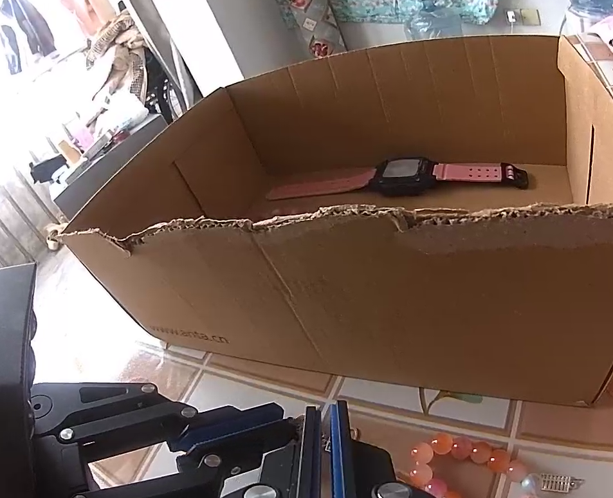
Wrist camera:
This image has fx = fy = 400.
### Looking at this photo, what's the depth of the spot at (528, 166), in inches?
The depth is 11in.

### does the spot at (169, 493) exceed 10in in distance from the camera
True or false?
False.

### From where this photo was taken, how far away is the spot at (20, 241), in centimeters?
Maybe 205cm.

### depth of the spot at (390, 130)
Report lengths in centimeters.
The camera is 33cm from the spot at (390, 130).

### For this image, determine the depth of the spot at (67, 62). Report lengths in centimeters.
Around 214cm.

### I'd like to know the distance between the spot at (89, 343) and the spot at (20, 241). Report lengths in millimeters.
2375mm

